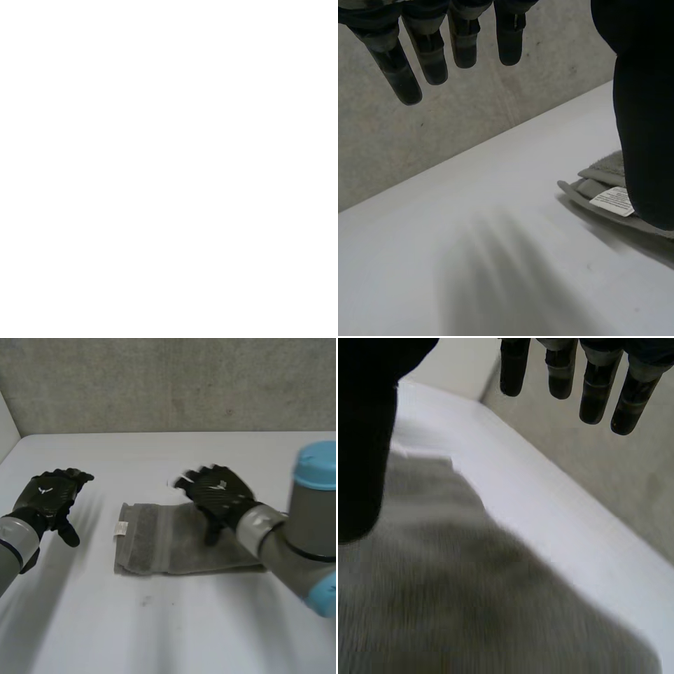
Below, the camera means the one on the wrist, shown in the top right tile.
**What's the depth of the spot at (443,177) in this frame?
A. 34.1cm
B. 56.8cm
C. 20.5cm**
B

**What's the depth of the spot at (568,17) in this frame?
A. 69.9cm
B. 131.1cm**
A

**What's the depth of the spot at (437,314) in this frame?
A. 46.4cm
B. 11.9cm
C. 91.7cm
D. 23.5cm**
D

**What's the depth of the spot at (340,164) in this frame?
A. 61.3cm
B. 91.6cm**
A

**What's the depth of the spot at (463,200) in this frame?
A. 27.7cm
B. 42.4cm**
B

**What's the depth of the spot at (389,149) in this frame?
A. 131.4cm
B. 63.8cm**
B

